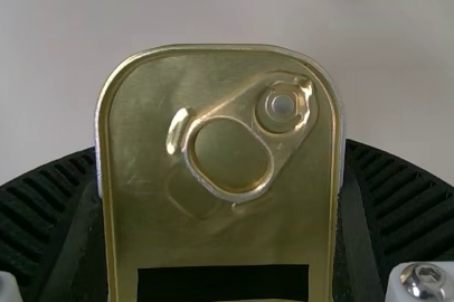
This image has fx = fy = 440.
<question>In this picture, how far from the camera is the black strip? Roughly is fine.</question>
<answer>It's 4 inches away.</answer>
